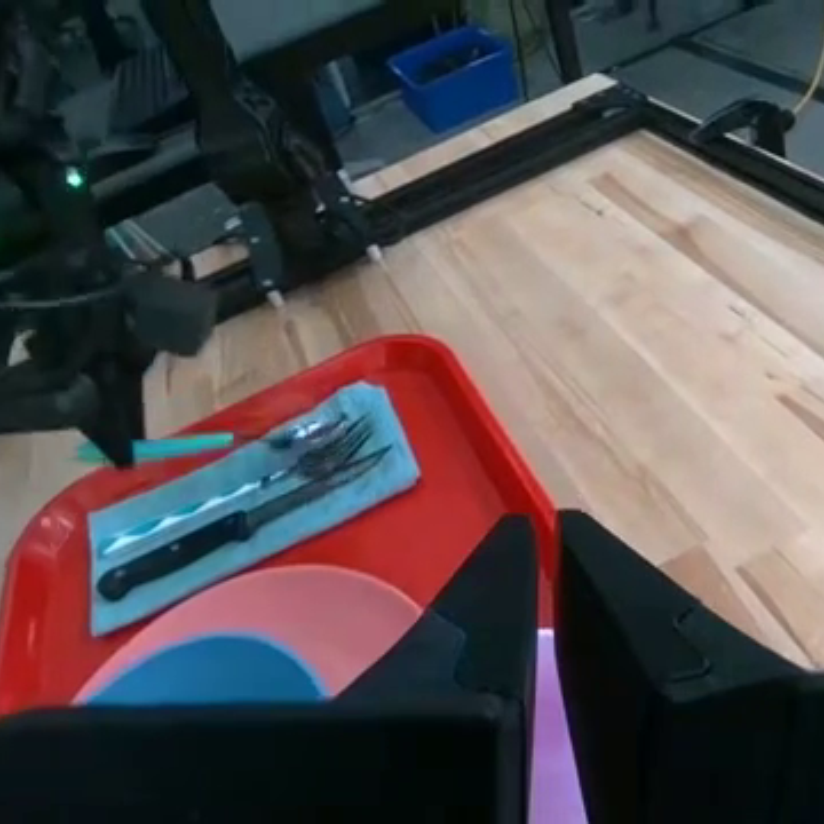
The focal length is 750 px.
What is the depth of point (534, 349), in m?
0.566
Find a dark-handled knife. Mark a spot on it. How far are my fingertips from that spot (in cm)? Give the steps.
Where the fingertips would meet: pixel (538, 539), depth ≈ 10.9 cm
Dark-handled knife: pixel (156, 564), depth ≈ 49.6 cm
Ahead = object depth - fingertip depth = 49.6 - 10.9 = 38.7 cm
Right of the fingertips ≈ -21.8 cm
Down from the fingertips ≈ 8.3 cm
Straight-line distance = √(ahead² + right² + down²) = √(38.7² + (-21.8)² + 8.3²) = 45.2 cm
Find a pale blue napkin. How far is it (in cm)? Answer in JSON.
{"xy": [252, 461], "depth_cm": 54.7}
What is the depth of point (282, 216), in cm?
71.7
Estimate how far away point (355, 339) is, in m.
0.646
